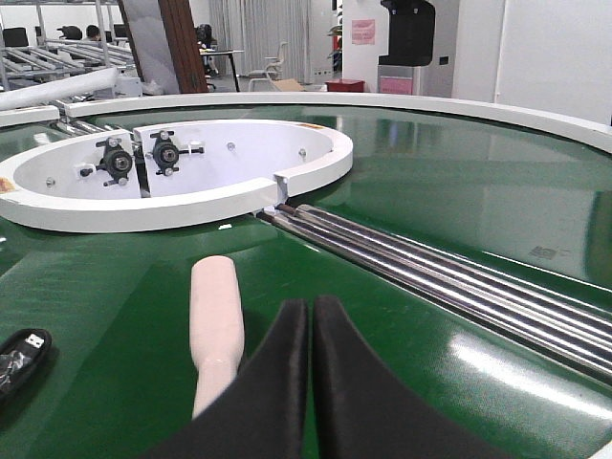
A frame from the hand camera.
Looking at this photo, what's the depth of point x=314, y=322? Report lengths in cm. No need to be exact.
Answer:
The depth is 10 centimetres.
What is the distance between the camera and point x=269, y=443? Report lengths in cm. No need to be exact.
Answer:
It's roughly 6 centimetres from the lens.
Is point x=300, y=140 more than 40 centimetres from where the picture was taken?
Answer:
Yes.
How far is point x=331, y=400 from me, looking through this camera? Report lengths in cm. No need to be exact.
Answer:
The depth is 8 centimetres.
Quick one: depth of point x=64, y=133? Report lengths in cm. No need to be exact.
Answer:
That's 128 centimetres.
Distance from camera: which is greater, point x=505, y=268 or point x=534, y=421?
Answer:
Point x=505, y=268 is further away.
